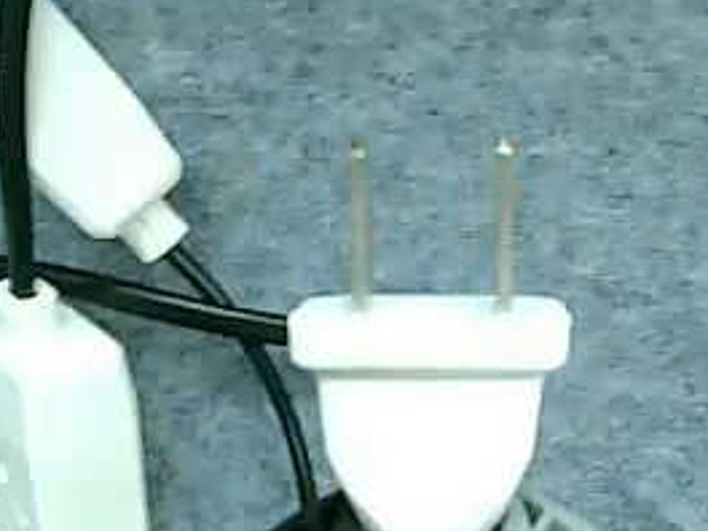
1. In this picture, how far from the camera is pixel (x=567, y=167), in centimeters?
21.1 centimeters.
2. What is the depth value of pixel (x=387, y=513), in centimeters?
11.9 centimeters.
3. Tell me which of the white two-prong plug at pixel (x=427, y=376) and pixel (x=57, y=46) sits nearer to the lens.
The white two-prong plug at pixel (x=427, y=376).
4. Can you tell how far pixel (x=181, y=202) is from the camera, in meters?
0.222 meters.
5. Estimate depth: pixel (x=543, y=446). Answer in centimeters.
22.5 centimeters.
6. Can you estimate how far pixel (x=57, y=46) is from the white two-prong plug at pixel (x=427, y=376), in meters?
0.103 meters.
